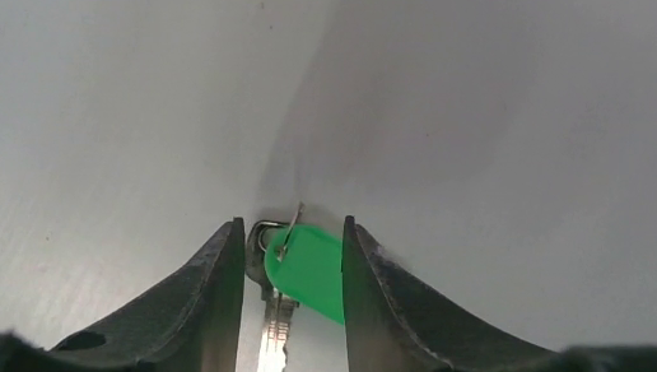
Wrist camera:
depth to point (260, 74) ... 162 mm
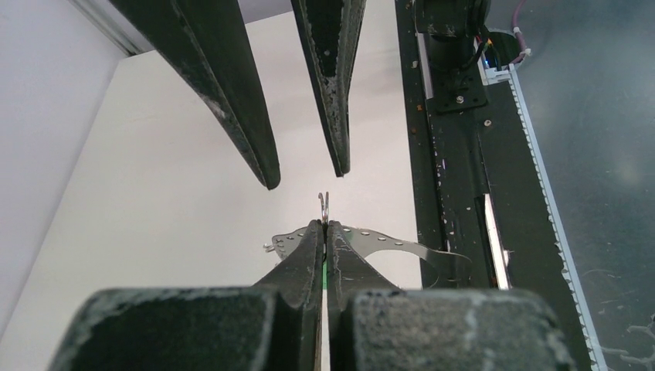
depth to point (452, 19) ... 415 mm
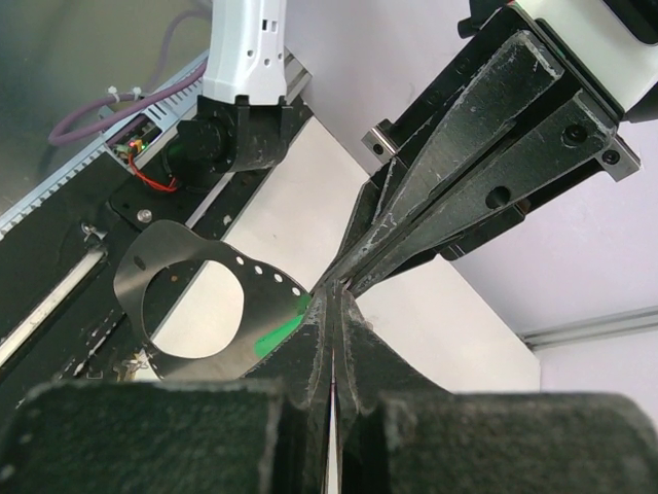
depth to point (25, 81) ... 420 mm
